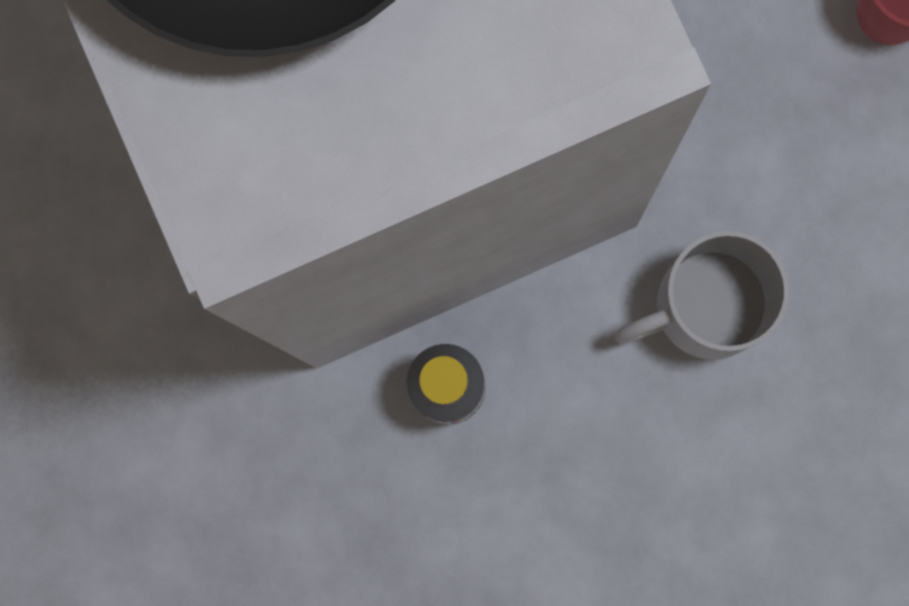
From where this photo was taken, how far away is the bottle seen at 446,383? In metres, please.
1.22
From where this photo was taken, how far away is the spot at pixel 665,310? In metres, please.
1.25
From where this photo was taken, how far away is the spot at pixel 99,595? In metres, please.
1.33
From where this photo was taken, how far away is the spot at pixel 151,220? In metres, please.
1.35
